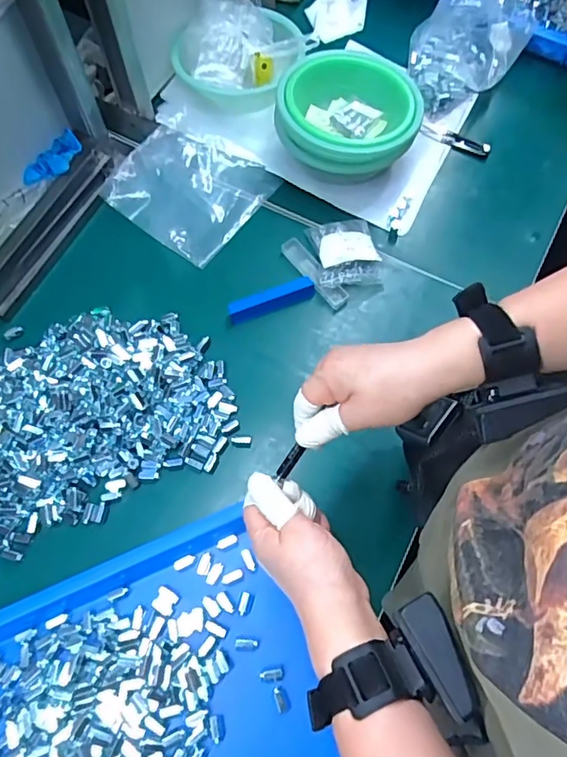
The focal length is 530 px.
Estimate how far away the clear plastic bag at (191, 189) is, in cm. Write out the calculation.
Edge pixels: (136, 148), (242, 227)
Real span ≈ 18.2 cm
Apparent span = √((242 - 136)² + (227 - 148)²) = 132 px
Distance from the camera = focal length · real span / apparent span = 530 · 18.2 / 132 = 73.1 cm
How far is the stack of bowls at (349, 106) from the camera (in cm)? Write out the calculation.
Edge pixels: (274, 113), (423, 113)
Real span ≈ 20.4 cm
Apparent span = 423 - 274 = 149 px
Distance from the camera = focal length · real span / apparent span = 530 · 20.4 / 149 = 72.6 cm
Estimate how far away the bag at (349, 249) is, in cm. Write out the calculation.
Edge pixels: (317, 255), (380, 255)
Real span ≈ 8.1 cm
Apparent span = 380 - 317 = 63 px
Distance from the camera = focal length · real span / apparent span = 530 · 8.1 / 63 = 68.1 cm
